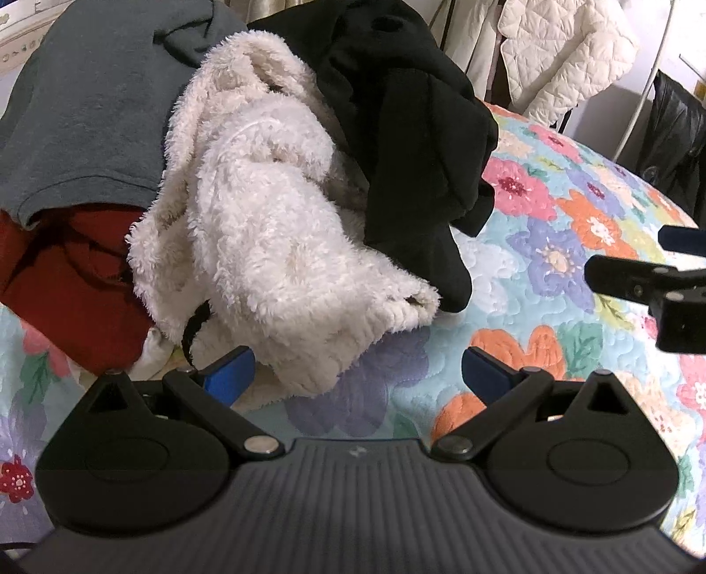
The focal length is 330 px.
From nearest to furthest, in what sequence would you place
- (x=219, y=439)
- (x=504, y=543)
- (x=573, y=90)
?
(x=504, y=543)
(x=219, y=439)
(x=573, y=90)

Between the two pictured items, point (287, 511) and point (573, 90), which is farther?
point (573, 90)

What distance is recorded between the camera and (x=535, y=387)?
8.2 centimetres

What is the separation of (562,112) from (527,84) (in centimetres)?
13.5

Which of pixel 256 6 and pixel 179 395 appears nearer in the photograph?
pixel 179 395

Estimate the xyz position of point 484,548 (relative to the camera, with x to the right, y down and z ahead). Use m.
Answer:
(0.019, 0.040, 0.034)

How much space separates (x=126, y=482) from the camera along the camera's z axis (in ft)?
0.13

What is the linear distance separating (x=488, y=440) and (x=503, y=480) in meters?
0.01

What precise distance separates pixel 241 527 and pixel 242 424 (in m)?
0.03

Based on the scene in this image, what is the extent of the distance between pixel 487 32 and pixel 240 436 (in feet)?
3.58

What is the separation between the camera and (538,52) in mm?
699

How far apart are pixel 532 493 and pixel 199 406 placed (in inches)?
3.07

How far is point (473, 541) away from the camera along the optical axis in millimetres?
36

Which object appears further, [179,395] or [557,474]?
[179,395]

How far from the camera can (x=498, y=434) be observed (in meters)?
0.06

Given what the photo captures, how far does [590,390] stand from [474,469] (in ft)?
0.15

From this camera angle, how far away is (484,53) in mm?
776

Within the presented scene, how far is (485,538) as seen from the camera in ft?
0.12

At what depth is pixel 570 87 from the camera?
684mm

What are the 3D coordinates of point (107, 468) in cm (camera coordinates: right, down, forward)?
(-4.9, 3.7, 4.2)

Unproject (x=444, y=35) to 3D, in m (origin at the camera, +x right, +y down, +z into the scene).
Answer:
(0.283, -0.793, 0.826)

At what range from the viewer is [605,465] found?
43mm

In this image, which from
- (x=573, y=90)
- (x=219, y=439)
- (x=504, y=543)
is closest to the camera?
(x=504, y=543)
